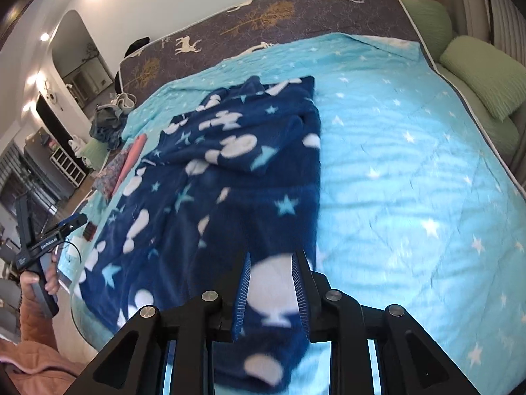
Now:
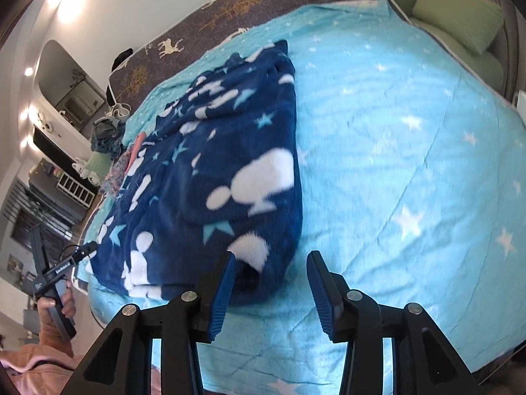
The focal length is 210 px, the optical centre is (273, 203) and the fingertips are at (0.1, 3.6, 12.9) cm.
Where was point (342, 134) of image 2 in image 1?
[362, 237]
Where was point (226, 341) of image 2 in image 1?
out of view
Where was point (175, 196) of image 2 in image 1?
[178, 260]
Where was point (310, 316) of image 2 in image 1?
out of view
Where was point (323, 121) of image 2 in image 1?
[345, 214]
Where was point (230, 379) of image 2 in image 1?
out of view
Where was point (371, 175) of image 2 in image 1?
[381, 294]
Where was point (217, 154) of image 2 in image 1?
[229, 230]
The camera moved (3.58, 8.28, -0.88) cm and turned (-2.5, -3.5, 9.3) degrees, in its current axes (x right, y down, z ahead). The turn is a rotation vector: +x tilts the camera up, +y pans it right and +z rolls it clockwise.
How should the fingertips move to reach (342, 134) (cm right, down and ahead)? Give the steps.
Match in image 1: (362, 237)
Lens distortion: too large to triangulate
Estimated depth ≈ 20.3 cm
Right of the camera ≈ 7.3 cm
Down from the camera ≈ -7.2 cm
From the fingertips = (right, down, depth) - fingertips = (7.3, -7.2, 20.3) - (0.1, 3.6, 12.9) = (7.2, -10.8, 7.4) cm
Between the fingers? no
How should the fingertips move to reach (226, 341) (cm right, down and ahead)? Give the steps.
Match in image 1: out of view, so can't triangulate
Estimated depth ≈ 14.0 cm
Right of the camera ≈ -3.8 cm
Down from the camera ≈ 11.1 cm
From the fingertips = (right, down, depth) - fingertips = (-3.8, 11.1, 14.0) - (0.1, 3.6, 12.9) = (-3.9, 7.5, 1.1) cm
Between the fingers? no
